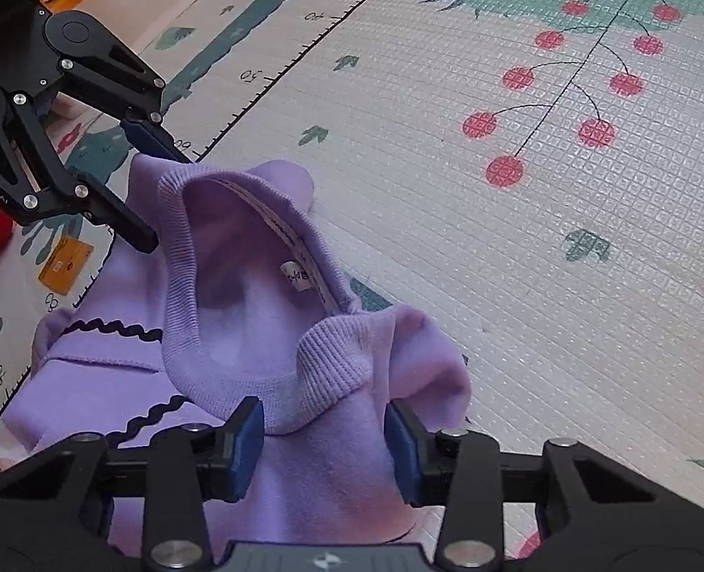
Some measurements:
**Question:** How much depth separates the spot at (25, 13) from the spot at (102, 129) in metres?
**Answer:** About 0.378 m.

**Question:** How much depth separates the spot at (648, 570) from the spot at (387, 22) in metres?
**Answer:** About 0.377 m.

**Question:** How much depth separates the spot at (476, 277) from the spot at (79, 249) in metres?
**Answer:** About 0.192 m.

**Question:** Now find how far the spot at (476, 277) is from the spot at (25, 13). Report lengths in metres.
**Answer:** Around 0.298 m, point to point.

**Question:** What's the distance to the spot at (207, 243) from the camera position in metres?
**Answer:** Depth: 0.226 m.

